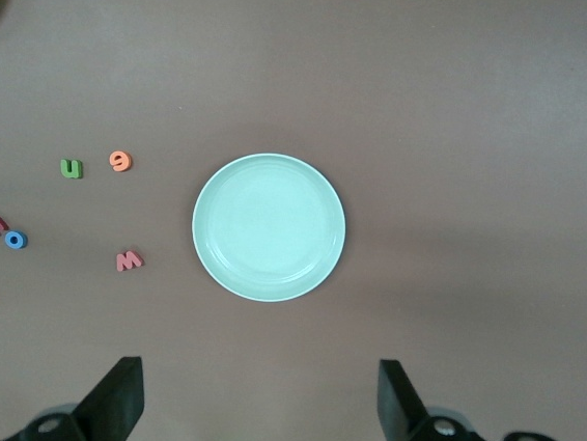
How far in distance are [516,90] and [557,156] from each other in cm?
10.2

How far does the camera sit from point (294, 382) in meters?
0.600

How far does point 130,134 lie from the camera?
0.522 metres

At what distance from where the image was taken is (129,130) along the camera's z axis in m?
0.521

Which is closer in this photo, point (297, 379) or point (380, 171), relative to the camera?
point (380, 171)

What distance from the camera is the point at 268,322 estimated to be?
0.579 meters

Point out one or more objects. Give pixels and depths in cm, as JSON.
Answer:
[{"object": "pale green plate", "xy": [269, 228], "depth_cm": 54.1}]

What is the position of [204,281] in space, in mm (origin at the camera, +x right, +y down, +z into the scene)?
(-126, 87, 567)

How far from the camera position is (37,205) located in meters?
0.548

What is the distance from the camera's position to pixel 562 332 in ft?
1.873

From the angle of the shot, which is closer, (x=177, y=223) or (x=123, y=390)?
(x=123, y=390)

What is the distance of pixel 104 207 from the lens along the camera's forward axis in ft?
1.790

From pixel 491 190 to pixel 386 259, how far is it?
0.164m

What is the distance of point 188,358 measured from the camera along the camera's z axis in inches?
23.47

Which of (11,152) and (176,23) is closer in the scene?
(176,23)

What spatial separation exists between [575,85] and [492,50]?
0.114m

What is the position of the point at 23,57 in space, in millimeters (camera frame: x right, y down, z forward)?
(-343, -207, 504)

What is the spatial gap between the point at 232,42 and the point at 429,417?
1.593 feet
